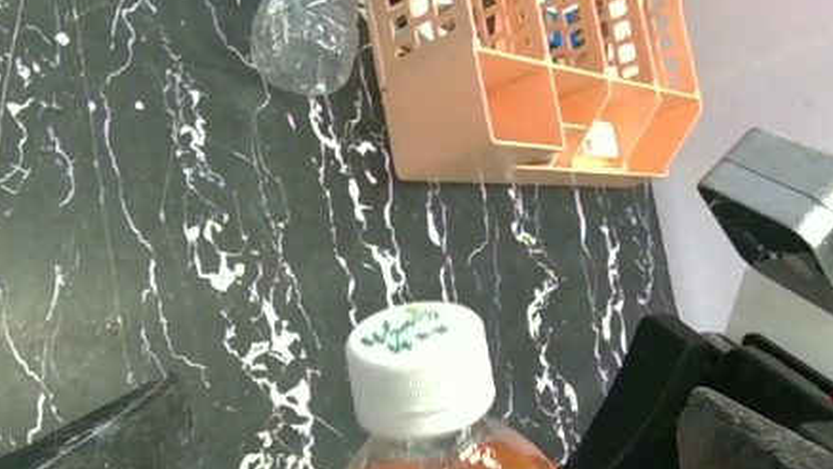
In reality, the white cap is 2.9 cm wide.
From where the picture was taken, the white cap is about 16.9 cm away.
